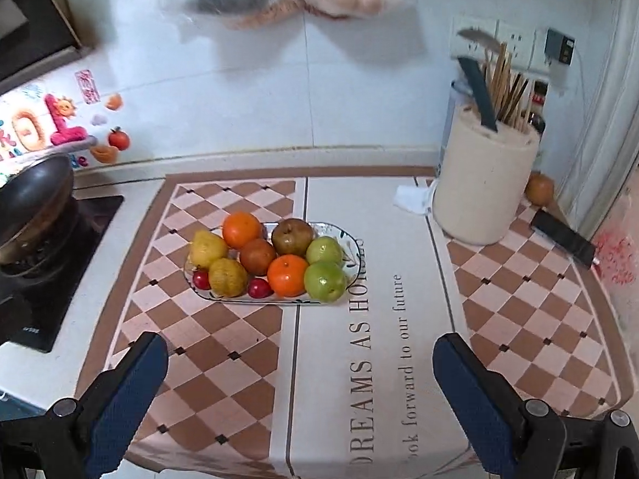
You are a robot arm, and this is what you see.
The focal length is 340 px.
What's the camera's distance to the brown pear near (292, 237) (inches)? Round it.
20 in

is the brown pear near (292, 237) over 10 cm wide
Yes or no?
no

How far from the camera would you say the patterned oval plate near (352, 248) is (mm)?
531 mm

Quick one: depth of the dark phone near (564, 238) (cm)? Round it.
52 cm

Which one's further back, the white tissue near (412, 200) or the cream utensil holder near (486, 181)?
the white tissue

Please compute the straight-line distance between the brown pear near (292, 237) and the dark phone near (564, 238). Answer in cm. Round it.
53 cm

